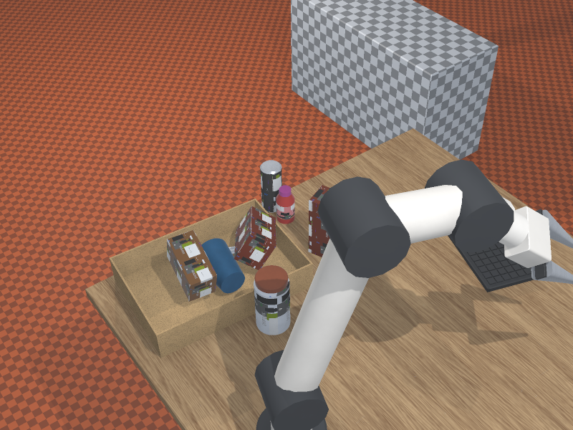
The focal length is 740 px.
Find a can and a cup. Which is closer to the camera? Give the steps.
Can: pixel (270, 184), depth: about 182.8 cm
Cup: pixel (224, 265), depth: about 165.3 cm
Depths: 165.3 < 182.8
Closer to the camera: cup
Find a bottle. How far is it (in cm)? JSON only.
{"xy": [285, 205], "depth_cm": 182.2}
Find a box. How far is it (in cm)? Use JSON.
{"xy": [255, 238], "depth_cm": 165.5}
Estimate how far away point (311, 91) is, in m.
3.34
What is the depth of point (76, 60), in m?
3.71
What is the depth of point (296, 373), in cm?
124.0
